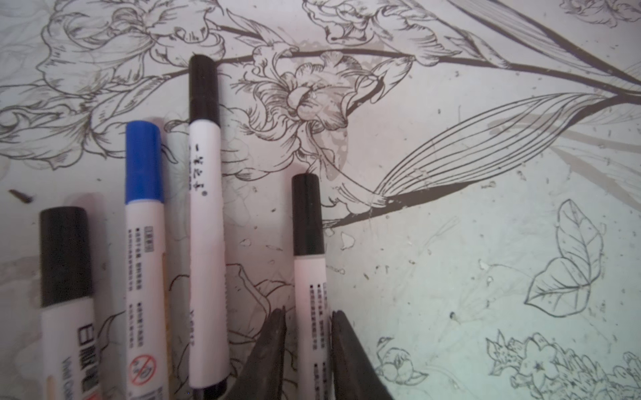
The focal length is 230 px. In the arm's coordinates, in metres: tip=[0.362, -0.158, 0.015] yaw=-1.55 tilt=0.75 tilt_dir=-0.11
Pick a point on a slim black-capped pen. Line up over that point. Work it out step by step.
Slim black-capped pen: pixel (206, 207)
Where the gripper would land: (305, 325)
Error right in the image ≈ -0.042 m
Error up in the image ≈ 0.045 m
Image right, in the arm's axes = (cos(yaw), sin(yaw)) = (cos(-1.55), sin(-1.55)) = (0.021, -1.000)
Image up, in the arm's axes = (-sin(yaw), cos(yaw)) = (1.000, 0.021)
Move = error right × image right + error up × image up = -0.042 × (0.021, -1.000) + 0.045 × (1.000, 0.021) = (0.044, 0.043) m
Target = tip + move = (0.362, -0.158) + (0.044, 0.043) = (0.406, -0.115) m
Distance to move = √(0.044² + 0.043²) = 0.062 m
Lined up before the move (within 0.02 m)? 0.062 ≥ 0.02, so no
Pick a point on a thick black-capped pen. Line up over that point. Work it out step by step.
Thick black-capped pen: pixel (66, 294)
Where the gripper would land: (305, 325)
Error right in the image ≈ -0.090 m
Error up in the image ≈ 0.014 m
Image right, in the arm's axes = (cos(yaw), sin(yaw)) = (cos(-1.55), sin(-1.55)) = (0.021, -1.000)
Image up, in the arm's axes = (-sin(yaw), cos(yaw)) = (1.000, 0.021)
Move = error right × image right + error up × image up = -0.090 × (0.021, -1.000) + 0.014 × (1.000, 0.021) = (0.012, 0.090) m
Target = tip + move = (0.362, -0.158) + (0.012, 0.090) = (0.374, -0.068) m
Distance to move = √(0.012² + 0.090²) = 0.091 m
Lined up before the move (within 0.02 m)? 0.091 ≥ 0.02, so no
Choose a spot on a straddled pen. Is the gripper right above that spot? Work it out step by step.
Straddled pen: pixel (309, 277)
Where the gripper would land: (305, 325)
Error right in the image ≈ 0.001 m
Error up in the image ≈ 0.018 m
Image right, in the arm's axes = (cos(yaw), sin(yaw)) = (cos(-1.55), sin(-1.55)) = (0.021, -1.000)
Image up, in the arm's axes = (-sin(yaw), cos(yaw)) = (1.000, 0.021)
Move = error right × image right + error up × image up = 0.001 × (0.021, -1.000) + 0.018 × (1.000, 0.021) = (0.018, -0.001) m
Target = tip + move = (0.362, -0.158) + (0.018, -0.001) = (0.380, -0.159) m
Distance to move = √(0.018² + (-0.001)²) = 0.018 m
Lined up (within 0.02 m)? 0.018 < 0.02, so yes
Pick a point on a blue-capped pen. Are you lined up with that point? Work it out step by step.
Blue-capped pen: pixel (144, 242)
Where the gripper would land: (305, 325)
Error right in the image ≈ -0.064 m
Error up in the image ≈ 0.031 m
Image right, in the arm's axes = (cos(yaw), sin(yaw)) = (cos(-1.55), sin(-1.55)) = (0.021, -1.000)
Image up, in the arm's axes = (-sin(yaw), cos(yaw)) = (1.000, 0.021)
Move = error right × image right + error up × image up = -0.064 × (0.021, -1.000) + 0.031 × (1.000, 0.021) = (0.030, 0.065) m
Target = tip + move = (0.362, -0.158) + (0.030, 0.065) = (0.392, -0.093) m
Distance to move = √(0.030² + 0.065²) = 0.072 m
Lined up (within 0.02 m)? 0.072 ≥ 0.02, so no
